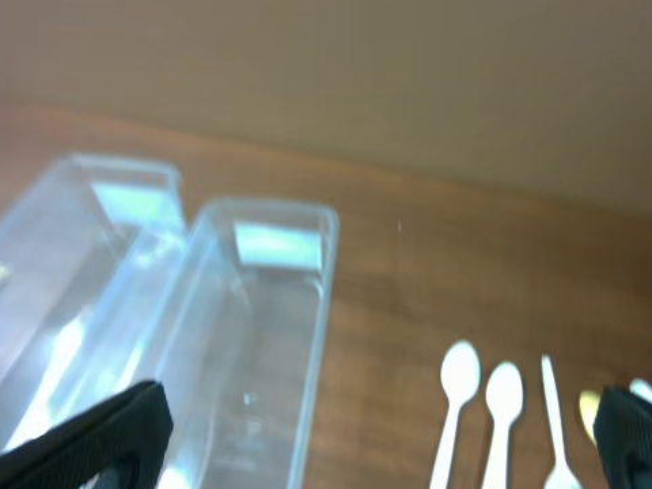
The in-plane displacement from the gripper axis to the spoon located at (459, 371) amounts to 2.9 inches to the right and 8.8 inches down.
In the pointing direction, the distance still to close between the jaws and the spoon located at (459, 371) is 10.6 inches.
